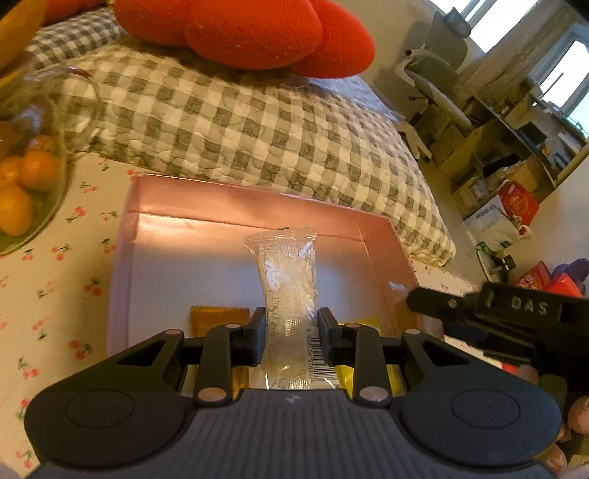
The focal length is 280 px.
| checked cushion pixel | (257, 136) |
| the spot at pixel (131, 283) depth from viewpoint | 171 mm |
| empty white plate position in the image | not visible |
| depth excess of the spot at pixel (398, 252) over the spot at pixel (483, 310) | 160 mm |
